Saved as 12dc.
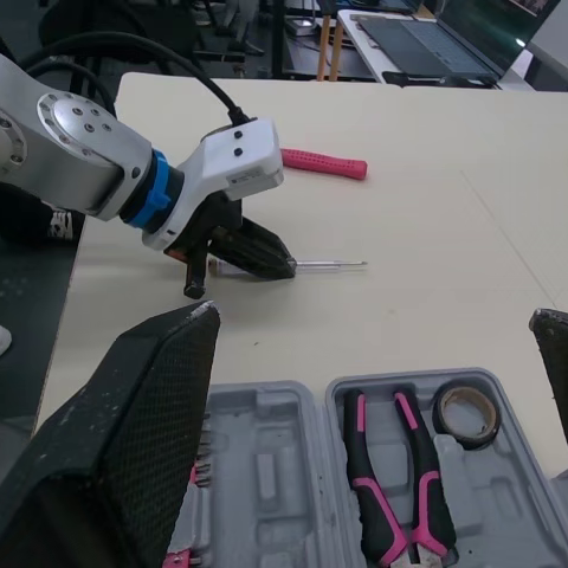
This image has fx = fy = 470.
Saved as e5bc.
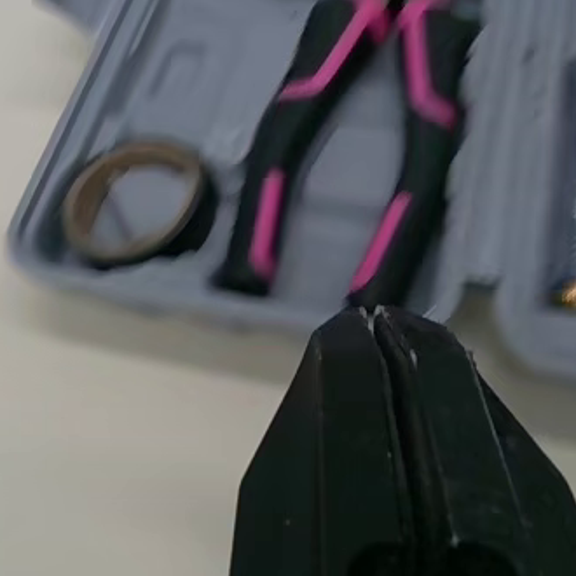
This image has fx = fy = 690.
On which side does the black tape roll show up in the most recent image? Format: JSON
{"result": "left"}
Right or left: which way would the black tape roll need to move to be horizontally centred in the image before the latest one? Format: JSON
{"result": "left"}
